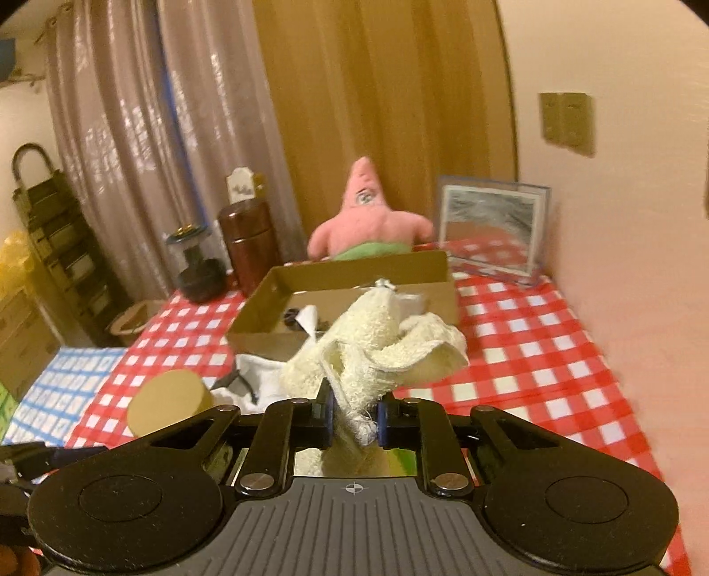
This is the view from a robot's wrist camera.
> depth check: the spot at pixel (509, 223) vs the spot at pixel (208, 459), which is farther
the spot at pixel (509, 223)
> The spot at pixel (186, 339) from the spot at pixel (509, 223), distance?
about 25.0 inches
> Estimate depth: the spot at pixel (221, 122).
about 52.7 inches
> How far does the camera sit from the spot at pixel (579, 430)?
about 11.3 inches
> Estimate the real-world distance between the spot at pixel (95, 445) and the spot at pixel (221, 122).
about 58.9 inches
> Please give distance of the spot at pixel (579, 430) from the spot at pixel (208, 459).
about 14.7 inches
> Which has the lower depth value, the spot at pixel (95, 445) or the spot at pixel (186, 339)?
the spot at pixel (95, 445)
